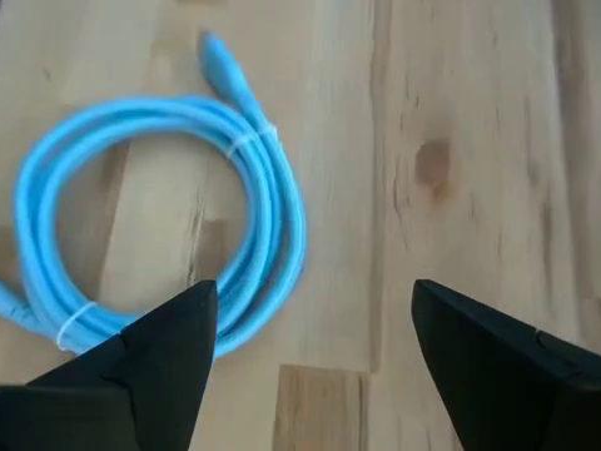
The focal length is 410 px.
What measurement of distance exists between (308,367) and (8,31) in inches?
9.65

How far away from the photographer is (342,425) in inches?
6.76

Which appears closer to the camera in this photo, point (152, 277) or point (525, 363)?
point (525, 363)

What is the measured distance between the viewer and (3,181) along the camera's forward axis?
0.20 meters

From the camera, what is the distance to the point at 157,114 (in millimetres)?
189

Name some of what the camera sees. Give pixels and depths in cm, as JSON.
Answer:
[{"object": "coil", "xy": [287, 238], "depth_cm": 18.5}]

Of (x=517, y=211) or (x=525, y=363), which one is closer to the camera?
(x=525, y=363)

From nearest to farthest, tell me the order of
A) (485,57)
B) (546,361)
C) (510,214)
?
1. (546,361)
2. (510,214)
3. (485,57)

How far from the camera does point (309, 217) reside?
19.6 cm

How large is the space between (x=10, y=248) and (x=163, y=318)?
0.16 metres

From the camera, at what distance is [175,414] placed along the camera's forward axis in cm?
7.5

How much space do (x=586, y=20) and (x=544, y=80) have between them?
0.05 m

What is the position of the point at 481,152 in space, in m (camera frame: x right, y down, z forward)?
(0.090, -0.037, 0.206)

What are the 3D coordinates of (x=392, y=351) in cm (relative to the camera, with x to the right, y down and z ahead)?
(4.0, 5.5, 18.0)

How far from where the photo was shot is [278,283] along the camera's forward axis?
17.5 cm

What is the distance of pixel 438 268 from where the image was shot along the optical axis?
0.624ft

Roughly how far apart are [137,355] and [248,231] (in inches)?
4.70

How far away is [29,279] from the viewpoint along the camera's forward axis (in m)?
0.16
